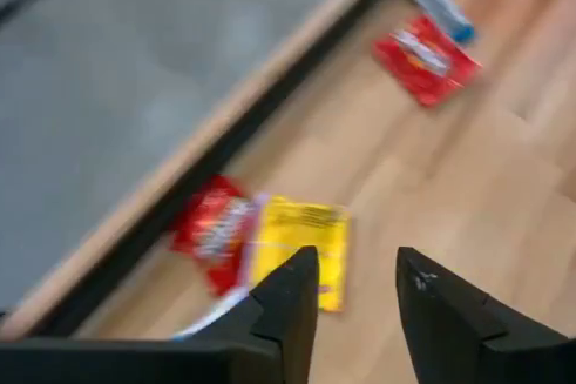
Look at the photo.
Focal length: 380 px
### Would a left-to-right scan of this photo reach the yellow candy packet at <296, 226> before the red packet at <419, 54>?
yes

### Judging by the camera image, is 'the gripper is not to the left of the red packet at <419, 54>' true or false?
false

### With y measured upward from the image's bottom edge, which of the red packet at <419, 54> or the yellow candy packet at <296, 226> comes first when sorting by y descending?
the red packet

